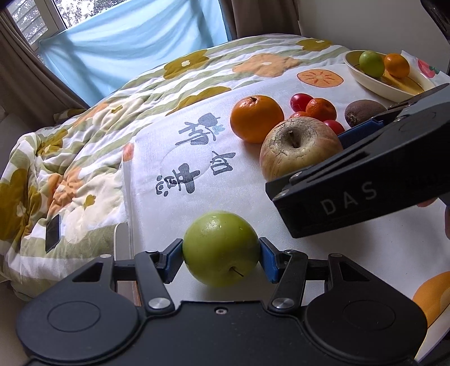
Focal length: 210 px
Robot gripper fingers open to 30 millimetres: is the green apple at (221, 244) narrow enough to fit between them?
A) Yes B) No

B)

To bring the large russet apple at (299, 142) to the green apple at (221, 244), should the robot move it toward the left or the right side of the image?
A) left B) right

A)

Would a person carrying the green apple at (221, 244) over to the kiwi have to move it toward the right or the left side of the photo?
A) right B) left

A)

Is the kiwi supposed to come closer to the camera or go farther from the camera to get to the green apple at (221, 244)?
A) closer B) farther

A)

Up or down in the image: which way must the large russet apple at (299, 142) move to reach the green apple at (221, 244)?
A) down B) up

A)

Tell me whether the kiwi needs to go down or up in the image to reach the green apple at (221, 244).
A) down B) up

A)

